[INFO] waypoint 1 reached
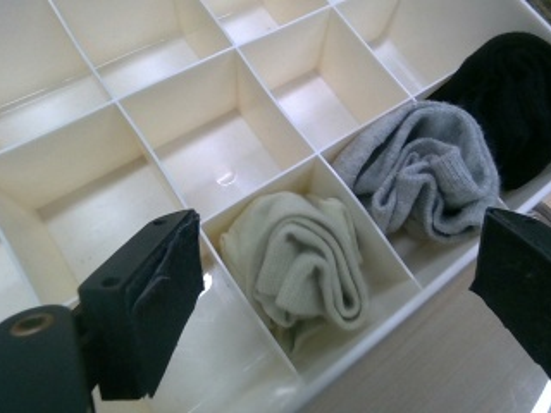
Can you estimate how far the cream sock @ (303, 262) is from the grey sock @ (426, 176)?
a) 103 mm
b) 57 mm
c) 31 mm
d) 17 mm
b
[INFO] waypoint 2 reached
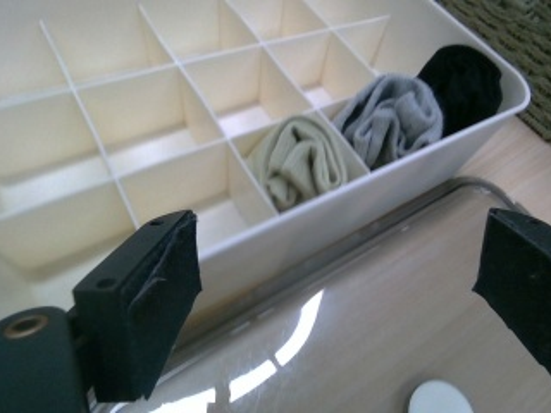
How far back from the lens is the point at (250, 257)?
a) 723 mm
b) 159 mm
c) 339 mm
b
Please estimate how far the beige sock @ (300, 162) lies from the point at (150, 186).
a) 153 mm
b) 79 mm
b
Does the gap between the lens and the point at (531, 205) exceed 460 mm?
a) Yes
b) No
b
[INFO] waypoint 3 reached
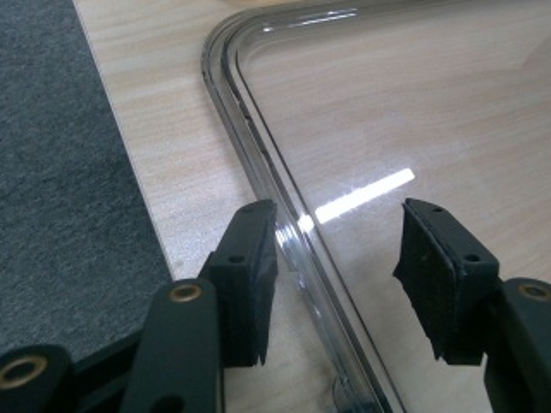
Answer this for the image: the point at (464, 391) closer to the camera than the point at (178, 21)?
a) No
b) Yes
b
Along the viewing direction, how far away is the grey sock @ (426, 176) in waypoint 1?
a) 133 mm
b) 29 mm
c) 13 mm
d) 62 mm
a
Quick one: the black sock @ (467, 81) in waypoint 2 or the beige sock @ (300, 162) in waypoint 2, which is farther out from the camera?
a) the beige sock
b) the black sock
b
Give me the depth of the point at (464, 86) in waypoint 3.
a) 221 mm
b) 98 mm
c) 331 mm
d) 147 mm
d
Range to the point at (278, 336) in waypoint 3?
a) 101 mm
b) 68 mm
a
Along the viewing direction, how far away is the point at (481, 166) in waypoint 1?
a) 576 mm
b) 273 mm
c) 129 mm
c
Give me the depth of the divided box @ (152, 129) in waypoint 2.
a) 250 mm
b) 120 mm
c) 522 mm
a
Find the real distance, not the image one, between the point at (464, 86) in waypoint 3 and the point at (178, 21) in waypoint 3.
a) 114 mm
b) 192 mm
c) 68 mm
a
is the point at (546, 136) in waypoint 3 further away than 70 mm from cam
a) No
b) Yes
b
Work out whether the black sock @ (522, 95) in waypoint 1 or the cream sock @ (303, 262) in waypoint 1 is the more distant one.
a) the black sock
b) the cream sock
a
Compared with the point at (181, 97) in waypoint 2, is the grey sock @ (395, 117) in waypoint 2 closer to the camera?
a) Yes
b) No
a
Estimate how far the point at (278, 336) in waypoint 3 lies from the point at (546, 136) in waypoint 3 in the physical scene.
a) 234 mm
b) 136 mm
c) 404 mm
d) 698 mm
b
